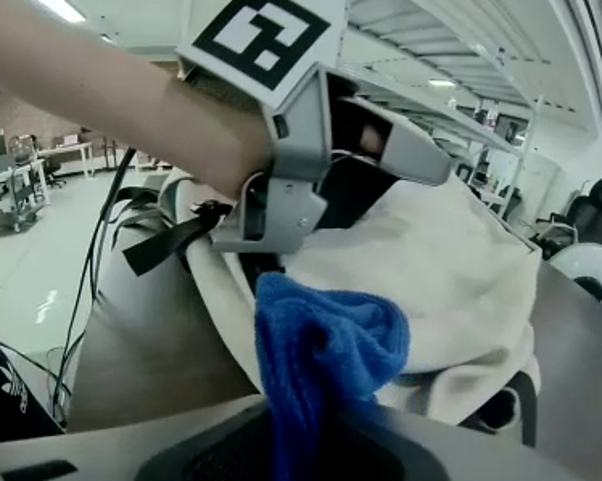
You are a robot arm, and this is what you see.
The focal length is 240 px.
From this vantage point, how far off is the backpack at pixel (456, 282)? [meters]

0.171 m

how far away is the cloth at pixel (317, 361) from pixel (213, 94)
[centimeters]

14.5 cm

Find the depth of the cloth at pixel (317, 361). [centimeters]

8.4 cm

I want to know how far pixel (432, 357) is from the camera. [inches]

4.2 in

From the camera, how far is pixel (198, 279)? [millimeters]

172 mm

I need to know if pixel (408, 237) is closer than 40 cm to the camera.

Yes

